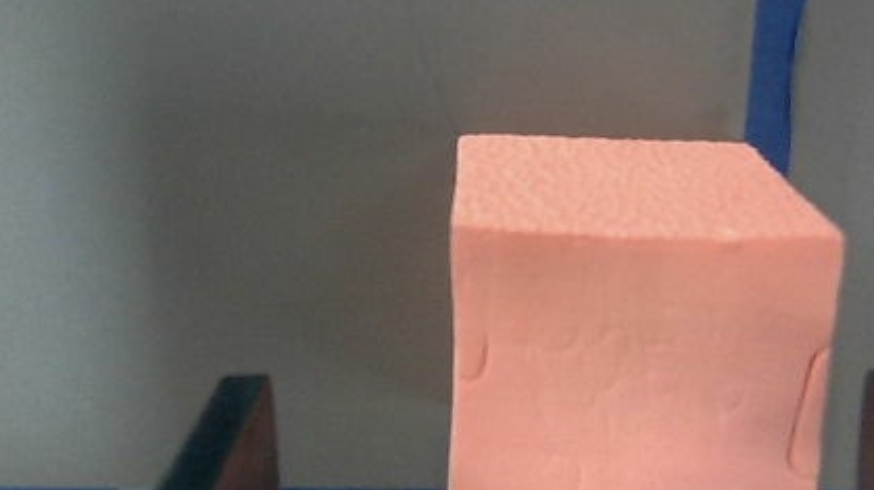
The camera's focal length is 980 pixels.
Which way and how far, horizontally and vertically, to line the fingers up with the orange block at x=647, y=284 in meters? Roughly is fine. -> 0.01 m to the right / 0.02 m up
